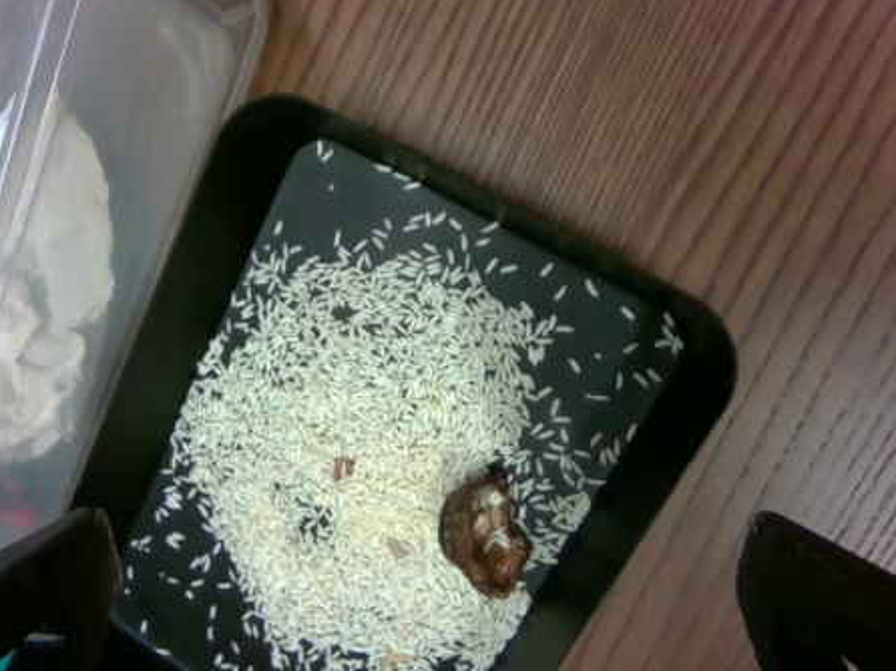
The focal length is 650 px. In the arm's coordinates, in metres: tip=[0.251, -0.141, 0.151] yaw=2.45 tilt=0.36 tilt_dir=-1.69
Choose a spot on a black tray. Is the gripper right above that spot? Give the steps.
Black tray: pixel (272, 131)
Spot straight below the gripper: (509, 346)
Gap right in the picture: about -0.086 m
Gap up in the picture: about 0.079 m
Picture right, in the arm's axes = (cos(yaw), sin(yaw)) = (cos(2.45), sin(2.45)) = (-0.770, 0.638)
Picture up, in the arm's axes = (-sin(yaw), cos(yaw)) = (-0.638, -0.770)
Move = gap right * picture right + gap up * picture up = -0.086 * (-0.770, 0.638) + 0.079 * (-0.638, -0.770) = (0.016, -0.116) m
Goal = tip + move = (0.251, -0.141) + (0.016, -0.116) = (0.267, -0.257) m
Distance to move = sqrt(0.016^2 + (-0.116)^2) = 0.117 m
Lined up (within 0.02 m)? 0.117 >= 0.02, so no
